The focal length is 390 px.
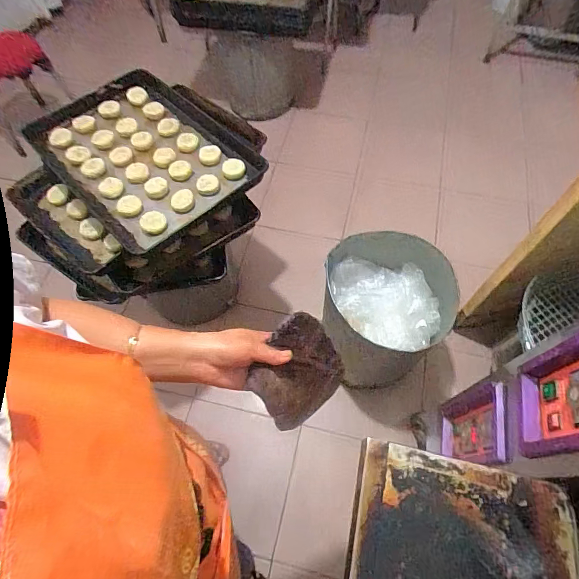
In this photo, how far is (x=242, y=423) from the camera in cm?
138.9

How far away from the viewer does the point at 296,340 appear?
0.510 metres

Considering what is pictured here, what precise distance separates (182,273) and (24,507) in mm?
867

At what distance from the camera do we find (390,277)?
1259mm

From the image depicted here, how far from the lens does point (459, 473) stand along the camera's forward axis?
0.532m

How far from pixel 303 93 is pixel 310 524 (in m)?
1.975

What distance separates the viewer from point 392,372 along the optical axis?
1316 mm

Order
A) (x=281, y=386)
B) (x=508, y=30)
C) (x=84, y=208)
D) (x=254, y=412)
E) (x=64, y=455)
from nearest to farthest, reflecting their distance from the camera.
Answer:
(x=64, y=455) → (x=281, y=386) → (x=84, y=208) → (x=254, y=412) → (x=508, y=30)

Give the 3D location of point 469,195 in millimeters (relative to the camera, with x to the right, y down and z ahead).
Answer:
(960, -503, 2056)

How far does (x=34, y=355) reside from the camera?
9.07 inches

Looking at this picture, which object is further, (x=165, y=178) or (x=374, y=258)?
(x=374, y=258)

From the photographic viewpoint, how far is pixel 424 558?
19.35 inches

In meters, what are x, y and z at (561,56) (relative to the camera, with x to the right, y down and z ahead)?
(1.478, -1.265, 2.095)

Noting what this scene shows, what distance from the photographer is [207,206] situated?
0.971m

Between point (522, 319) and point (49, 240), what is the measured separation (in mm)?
1304

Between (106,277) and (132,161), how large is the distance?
32.5 cm

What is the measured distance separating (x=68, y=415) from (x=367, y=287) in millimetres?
1114

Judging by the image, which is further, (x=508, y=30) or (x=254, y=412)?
(x=508, y=30)

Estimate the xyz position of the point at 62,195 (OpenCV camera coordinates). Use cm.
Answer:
(-60.6, -25.2, 103.0)

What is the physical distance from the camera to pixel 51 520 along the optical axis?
180 mm

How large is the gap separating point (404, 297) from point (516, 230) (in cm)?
118.5

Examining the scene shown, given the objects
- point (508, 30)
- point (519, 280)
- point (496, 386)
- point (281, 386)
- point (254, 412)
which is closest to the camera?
point (281, 386)

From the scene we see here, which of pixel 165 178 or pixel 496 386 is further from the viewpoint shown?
pixel 165 178
